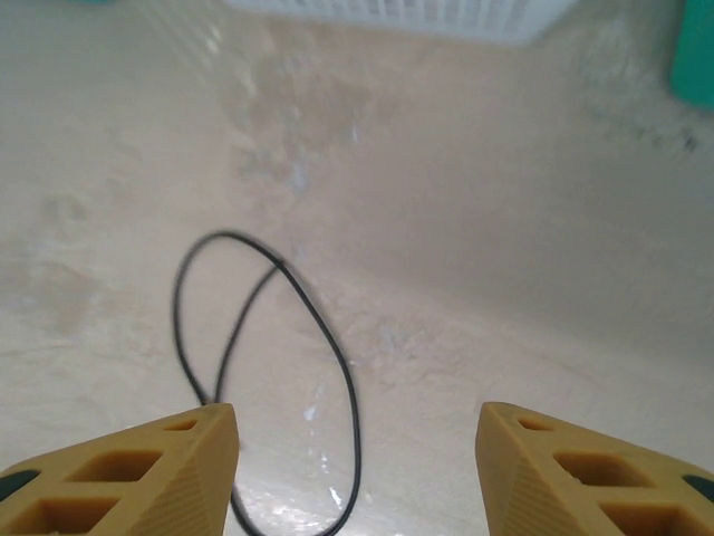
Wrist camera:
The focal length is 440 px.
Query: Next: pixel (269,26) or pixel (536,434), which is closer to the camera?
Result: Pixel (536,434), by the look of it.
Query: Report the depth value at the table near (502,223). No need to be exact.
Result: The table near (502,223) sits about 241 millimeters away.
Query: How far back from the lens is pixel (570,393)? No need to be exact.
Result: Maybe 224 millimeters.
